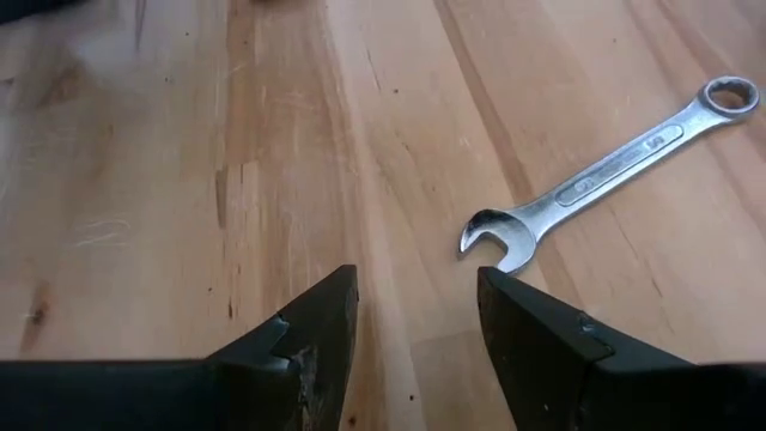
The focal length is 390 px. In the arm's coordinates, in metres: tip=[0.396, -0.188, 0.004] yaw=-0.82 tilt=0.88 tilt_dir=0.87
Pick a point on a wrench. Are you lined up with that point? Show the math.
Wrench: pixel (611, 174)
Going straight down, the gripper lands at: (423, 293)
Error right in the picture ≈ 0.062 m
Error up in the picture ≈ 0.035 m
Picture right, in the arm's axes = (cos(yaw), sin(yaw)) = (cos(-0.82), sin(-0.82)) = (0.682, -0.731)
Picture up, in the arm's axes = (-sin(yaw), cos(yaw)) = (0.731, 0.682)
Move = error right · picture right + error up · picture up = 0.062 · (0.682, -0.731) + 0.035 · (0.731, 0.682) = (0.068, -0.021) m
Goal = tip + move = (0.396, -0.188) + (0.068, -0.021) = (0.464, -0.209) m
Length of the move = √(0.068² + (-0.021)²) = 0.071 m
Lined up (within 0.02 m)? 0.071 ≥ 0.02, so no
